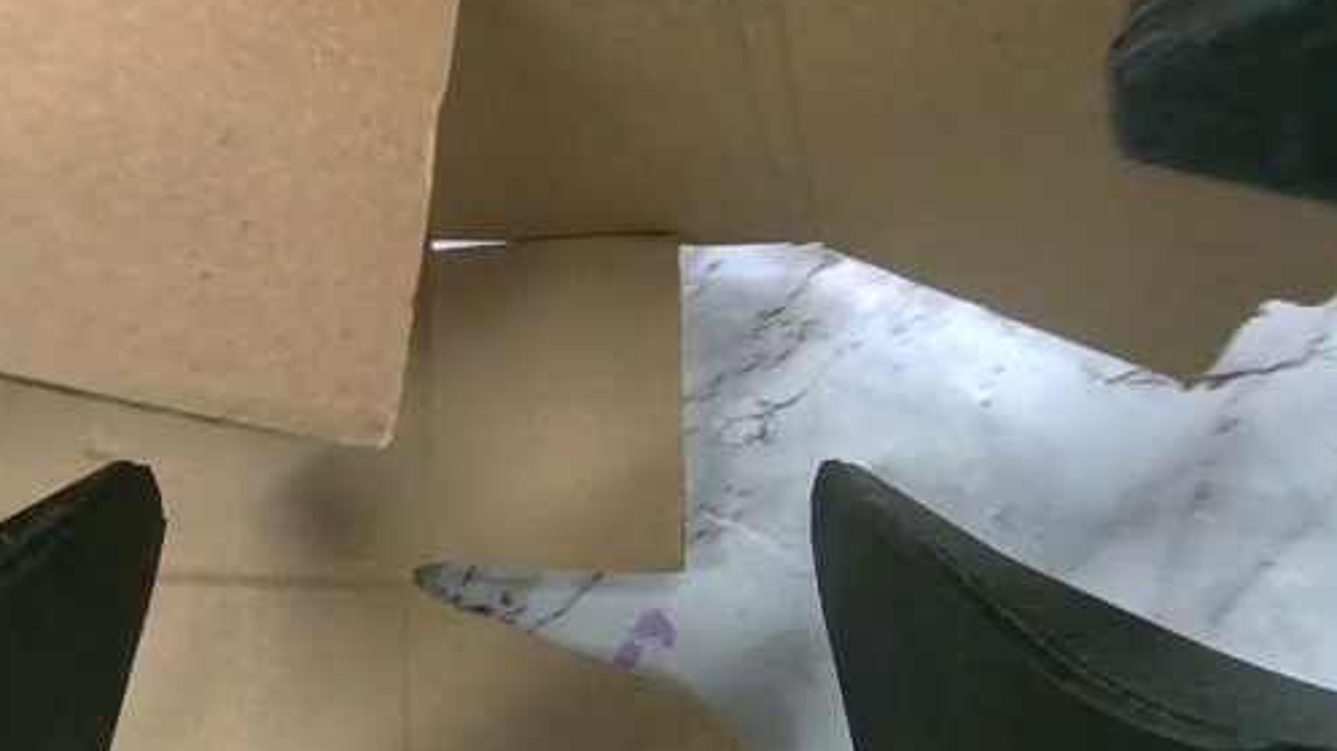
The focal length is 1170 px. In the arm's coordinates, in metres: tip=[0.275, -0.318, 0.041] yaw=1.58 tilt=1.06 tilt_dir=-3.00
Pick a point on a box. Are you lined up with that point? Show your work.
Box: pixel (60, 141)
Going straight down, the gripper lands at: (481, 489)
Gap right in the picture ≈ -0.011 m
Gap up in the picture ≈ 0.021 m
Picture right, in the arm's axes = (cos(yaw), sin(yaw)) = (cos(1.58), sin(1.58)) = (-0.009, 1.000)
Picture up, in the arm's axes = (-sin(yaw), cos(yaw)) = (-1.000, -0.009)
Move = gap right × picture right + gap up × picture up = -0.011 × (-0.009, 1.000) + 0.021 × (-1.000, -0.009) = (-0.021, -0.011) m
Target = tip + move = (0.275, -0.318) + (-0.021, -0.011) = (0.254, -0.329) m
Length of the move = √((-0.021)² + (-0.011)²) = 0.024 m
Lined up (within 0.02 m)? 0.024 ≥ 0.02, so no
